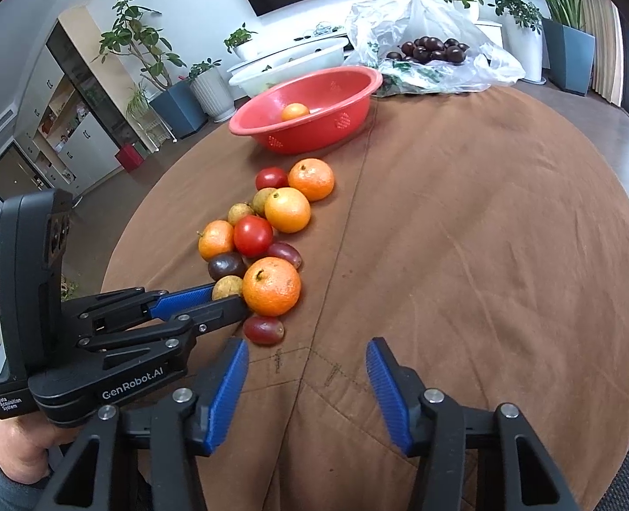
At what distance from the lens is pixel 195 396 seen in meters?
0.07

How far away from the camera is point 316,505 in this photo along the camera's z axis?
96mm

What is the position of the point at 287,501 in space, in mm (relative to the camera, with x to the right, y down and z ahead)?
(-13, 131, 101)

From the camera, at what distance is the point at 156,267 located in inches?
10.60

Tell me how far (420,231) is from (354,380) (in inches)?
4.34

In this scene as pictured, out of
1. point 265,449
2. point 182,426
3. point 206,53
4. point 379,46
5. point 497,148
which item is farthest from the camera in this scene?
point 206,53

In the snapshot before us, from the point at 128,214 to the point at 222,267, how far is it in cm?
207.6

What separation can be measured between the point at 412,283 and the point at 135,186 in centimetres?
266.9

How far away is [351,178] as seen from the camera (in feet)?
0.80

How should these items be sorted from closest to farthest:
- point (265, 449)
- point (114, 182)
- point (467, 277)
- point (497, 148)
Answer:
point (265, 449) < point (467, 277) < point (497, 148) < point (114, 182)

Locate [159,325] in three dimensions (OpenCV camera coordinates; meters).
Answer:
(-0.085, 0.037, 0.128)

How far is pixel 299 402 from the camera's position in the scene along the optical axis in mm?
138

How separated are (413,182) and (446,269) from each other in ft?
0.30

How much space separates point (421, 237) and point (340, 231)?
61mm

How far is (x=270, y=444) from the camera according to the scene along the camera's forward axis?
0.12 m

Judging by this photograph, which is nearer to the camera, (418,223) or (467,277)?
(467,277)

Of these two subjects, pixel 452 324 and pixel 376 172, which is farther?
pixel 376 172

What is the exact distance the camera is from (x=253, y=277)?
16.9 centimetres

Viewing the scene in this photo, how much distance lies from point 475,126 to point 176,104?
2.53 metres

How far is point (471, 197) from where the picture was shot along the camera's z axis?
0.19 metres

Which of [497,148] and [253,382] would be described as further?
[497,148]

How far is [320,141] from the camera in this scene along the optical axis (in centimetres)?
27.4

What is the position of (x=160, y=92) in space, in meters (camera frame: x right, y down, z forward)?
(-1.440, -1.596, 1.954)
